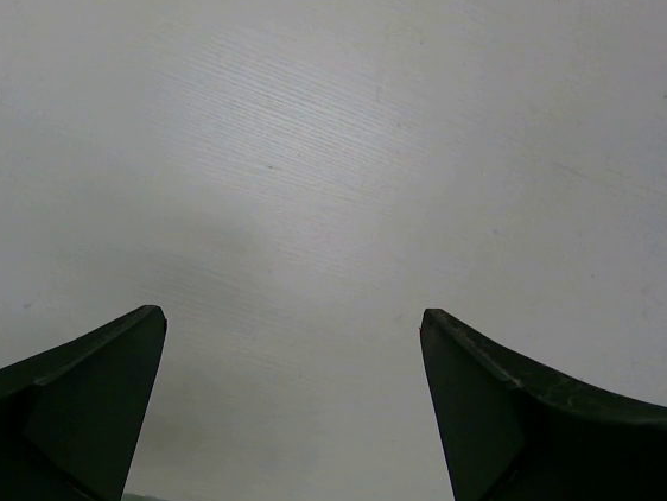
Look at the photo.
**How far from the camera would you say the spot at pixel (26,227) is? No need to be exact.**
It's 34 cm away.

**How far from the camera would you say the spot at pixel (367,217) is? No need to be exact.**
It's 40 cm away.

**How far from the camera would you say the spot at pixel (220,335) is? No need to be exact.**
It's 38 cm away.

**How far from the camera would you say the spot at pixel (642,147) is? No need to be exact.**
It's 48 cm away.

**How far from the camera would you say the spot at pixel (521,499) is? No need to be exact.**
It's 8 cm away.

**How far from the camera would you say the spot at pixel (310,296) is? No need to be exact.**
It's 39 cm away.

